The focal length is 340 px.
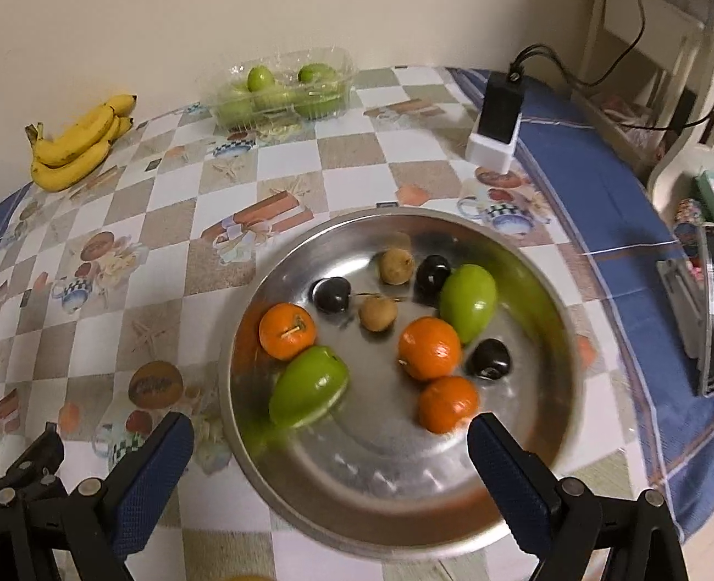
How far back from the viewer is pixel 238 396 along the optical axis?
0.185 m

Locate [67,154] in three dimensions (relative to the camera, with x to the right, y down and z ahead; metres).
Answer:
(-0.426, -0.222, 0.337)

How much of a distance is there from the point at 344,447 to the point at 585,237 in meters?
0.289

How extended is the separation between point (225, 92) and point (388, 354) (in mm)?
381

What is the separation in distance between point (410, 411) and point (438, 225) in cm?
13.5

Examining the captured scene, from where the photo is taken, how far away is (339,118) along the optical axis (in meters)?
0.372

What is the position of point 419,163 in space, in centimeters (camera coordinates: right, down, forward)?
(6.4, -12.9, 32.2)

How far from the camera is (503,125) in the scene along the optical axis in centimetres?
28.1

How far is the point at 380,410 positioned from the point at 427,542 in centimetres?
8.9

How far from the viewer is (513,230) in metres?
0.276

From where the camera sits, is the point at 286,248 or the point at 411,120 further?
the point at 411,120

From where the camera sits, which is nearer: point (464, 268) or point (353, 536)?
point (353, 536)

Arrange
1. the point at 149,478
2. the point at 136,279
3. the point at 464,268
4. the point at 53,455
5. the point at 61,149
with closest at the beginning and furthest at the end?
1. the point at 149,478
2. the point at 53,455
3. the point at 464,268
4. the point at 136,279
5. the point at 61,149

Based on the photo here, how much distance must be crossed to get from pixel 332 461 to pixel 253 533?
7.2cm

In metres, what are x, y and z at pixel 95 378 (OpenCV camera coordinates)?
(-0.222, 0.071, 0.217)

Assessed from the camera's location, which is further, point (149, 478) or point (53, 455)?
point (53, 455)

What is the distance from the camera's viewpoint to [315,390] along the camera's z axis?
184 mm

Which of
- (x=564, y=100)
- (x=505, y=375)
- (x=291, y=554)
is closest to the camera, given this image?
(x=291, y=554)

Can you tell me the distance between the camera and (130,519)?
52 mm

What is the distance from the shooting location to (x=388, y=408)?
205 mm

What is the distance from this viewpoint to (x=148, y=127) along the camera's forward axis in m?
0.420

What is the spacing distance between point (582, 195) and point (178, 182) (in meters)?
0.450

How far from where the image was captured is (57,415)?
0.646 feet
